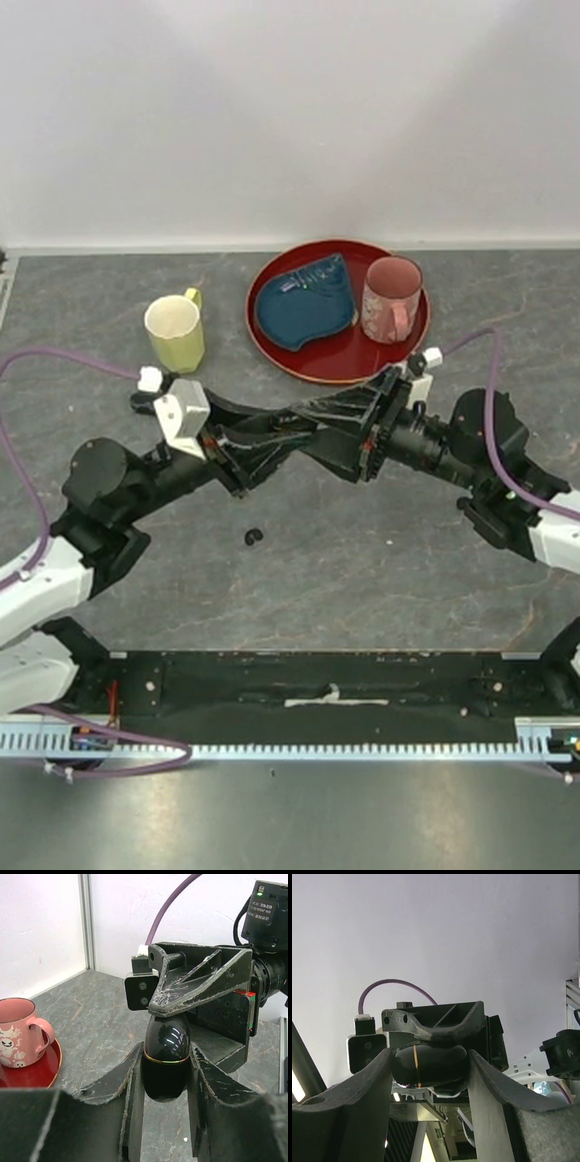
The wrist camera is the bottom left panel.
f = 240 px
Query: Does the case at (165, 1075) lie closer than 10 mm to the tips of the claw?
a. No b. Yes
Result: a
